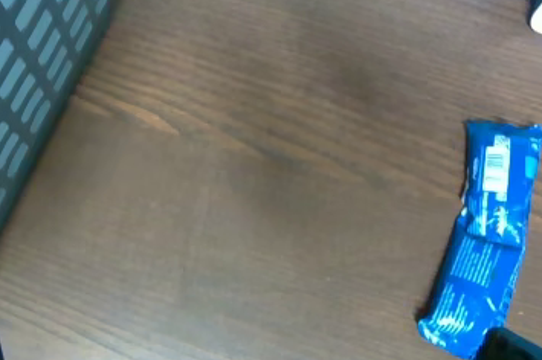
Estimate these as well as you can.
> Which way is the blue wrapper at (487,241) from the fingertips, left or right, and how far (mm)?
Right by 192 mm.
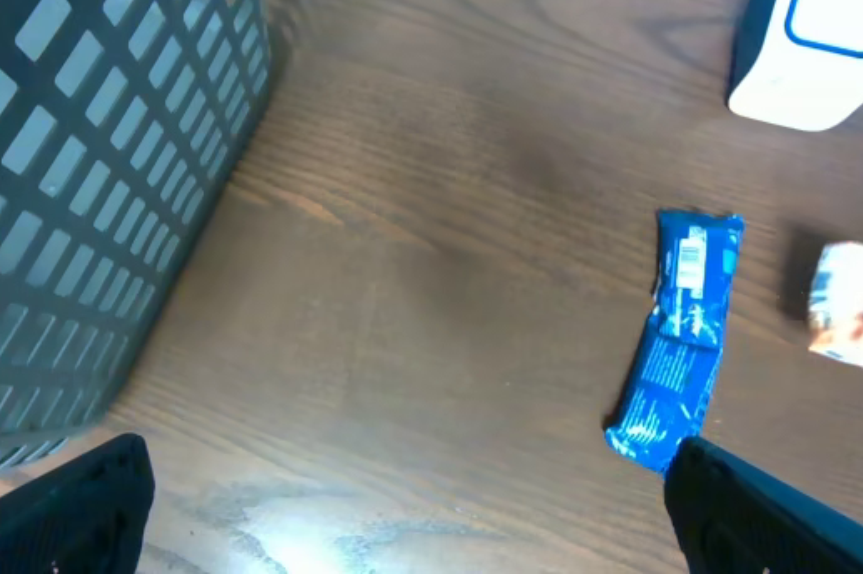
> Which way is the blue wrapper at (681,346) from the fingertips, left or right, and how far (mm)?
Right by 192 mm.
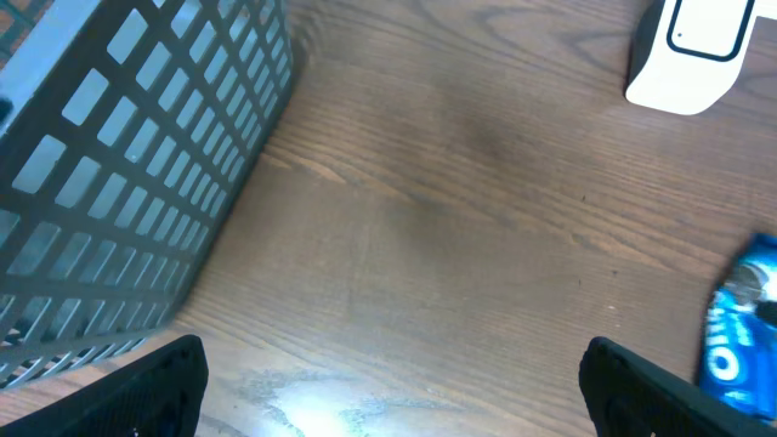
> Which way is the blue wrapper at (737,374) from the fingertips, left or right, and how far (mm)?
Right by 319 mm.
